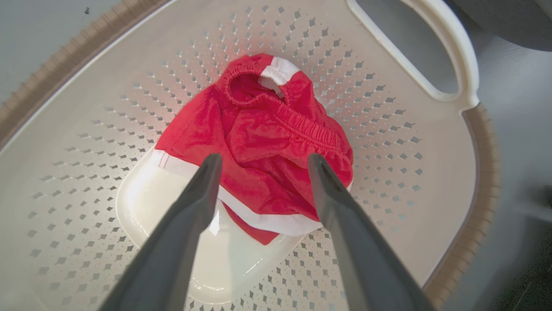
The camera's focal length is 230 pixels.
Point to the clothing. (263, 132)
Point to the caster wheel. I don't see a caster wheel.
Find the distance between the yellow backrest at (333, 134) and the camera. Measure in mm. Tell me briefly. I don't see any yellow backrest in this image.
How far is the basket at (90, 169) away from the spot at (64, 119)? Measure in mm. Reply in plain English. Straight-line distance, the basket at (90, 169) to the spot at (64, 119): 70 millimeters.
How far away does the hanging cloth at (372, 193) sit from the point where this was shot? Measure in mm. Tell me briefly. There isn't a hanging cloth in this view.
